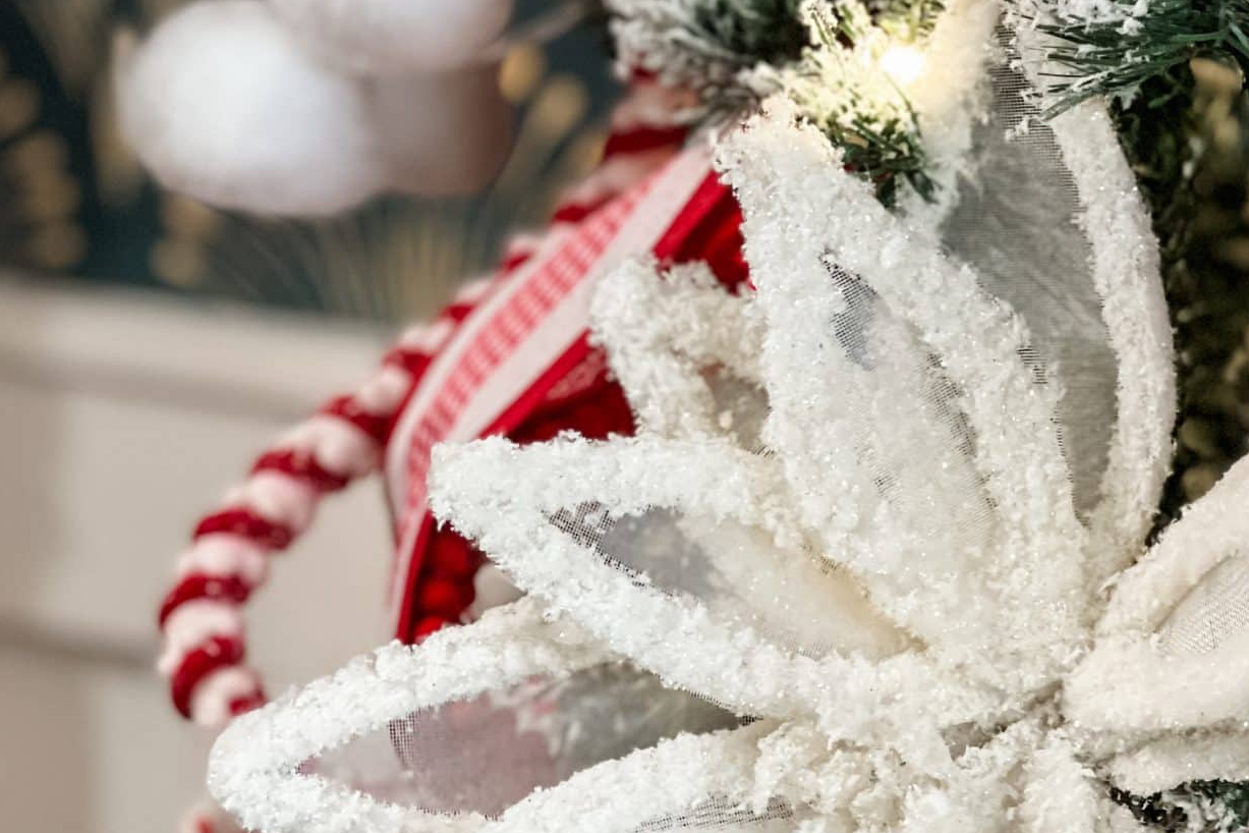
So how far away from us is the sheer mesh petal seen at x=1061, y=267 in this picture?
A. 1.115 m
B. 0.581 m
B. 0.581 m
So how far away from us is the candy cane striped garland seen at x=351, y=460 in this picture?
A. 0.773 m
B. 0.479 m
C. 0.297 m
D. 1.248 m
A. 0.773 m
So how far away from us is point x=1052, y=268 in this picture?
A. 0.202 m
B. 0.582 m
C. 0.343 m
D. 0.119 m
B. 0.582 m
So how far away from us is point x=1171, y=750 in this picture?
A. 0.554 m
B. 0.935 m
A. 0.554 m
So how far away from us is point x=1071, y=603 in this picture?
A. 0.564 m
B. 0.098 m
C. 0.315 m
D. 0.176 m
A. 0.564 m
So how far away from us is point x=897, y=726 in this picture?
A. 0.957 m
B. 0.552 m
B. 0.552 m
